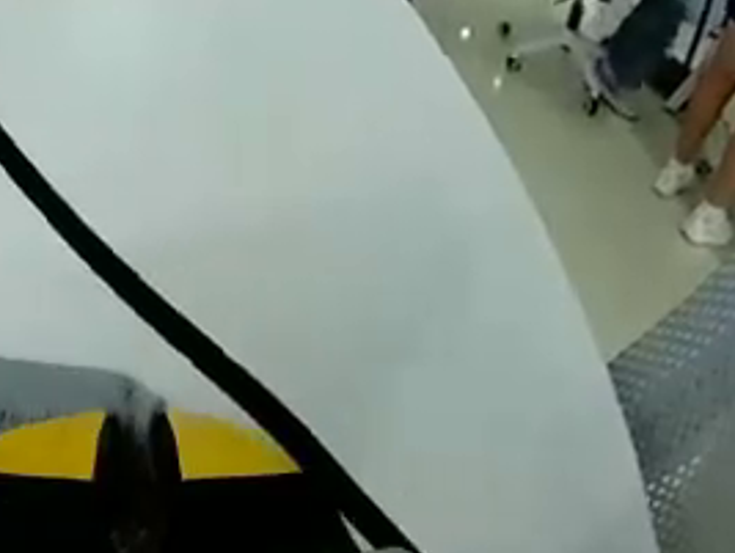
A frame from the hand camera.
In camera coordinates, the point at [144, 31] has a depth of 9.7 inches.
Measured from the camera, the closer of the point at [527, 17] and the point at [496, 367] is the point at [496, 367].
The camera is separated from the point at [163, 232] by 6.5 inches.
